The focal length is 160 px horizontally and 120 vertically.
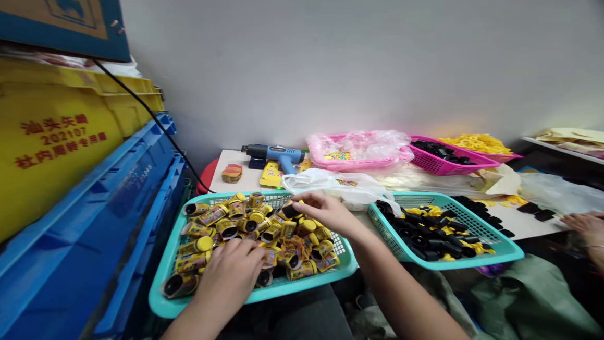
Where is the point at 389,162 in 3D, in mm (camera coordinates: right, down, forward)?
(306, -37, 586)

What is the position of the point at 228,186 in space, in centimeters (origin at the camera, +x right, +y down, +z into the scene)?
(-26.0, 7.5, 56.8)

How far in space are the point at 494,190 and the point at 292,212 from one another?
1.058m

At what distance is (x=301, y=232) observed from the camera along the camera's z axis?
37.3cm

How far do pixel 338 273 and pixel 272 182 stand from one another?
36.7cm

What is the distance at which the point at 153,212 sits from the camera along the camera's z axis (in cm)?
41.9

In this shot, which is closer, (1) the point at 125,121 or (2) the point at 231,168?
(1) the point at 125,121

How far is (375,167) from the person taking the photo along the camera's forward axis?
1.973ft

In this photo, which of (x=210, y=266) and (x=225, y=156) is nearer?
(x=210, y=266)

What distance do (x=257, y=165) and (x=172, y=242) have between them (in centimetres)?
39.9

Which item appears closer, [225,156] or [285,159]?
[285,159]

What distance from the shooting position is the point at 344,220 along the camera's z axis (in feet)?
0.841

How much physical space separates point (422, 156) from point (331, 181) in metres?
0.433

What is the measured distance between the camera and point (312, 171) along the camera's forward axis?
521mm

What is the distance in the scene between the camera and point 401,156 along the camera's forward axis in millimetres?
600

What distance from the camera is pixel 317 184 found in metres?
0.508

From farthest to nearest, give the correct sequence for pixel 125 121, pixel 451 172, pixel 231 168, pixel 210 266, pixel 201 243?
pixel 451 172 → pixel 231 168 → pixel 125 121 → pixel 201 243 → pixel 210 266

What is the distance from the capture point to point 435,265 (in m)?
0.376

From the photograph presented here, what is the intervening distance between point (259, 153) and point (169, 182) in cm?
31.5

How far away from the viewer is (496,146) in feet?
2.635

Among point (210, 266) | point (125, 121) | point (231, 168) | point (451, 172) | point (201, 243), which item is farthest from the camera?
point (451, 172)

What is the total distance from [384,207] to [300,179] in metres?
0.296

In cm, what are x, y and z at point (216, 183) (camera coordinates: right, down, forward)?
(-29.8, 6.0, 56.2)
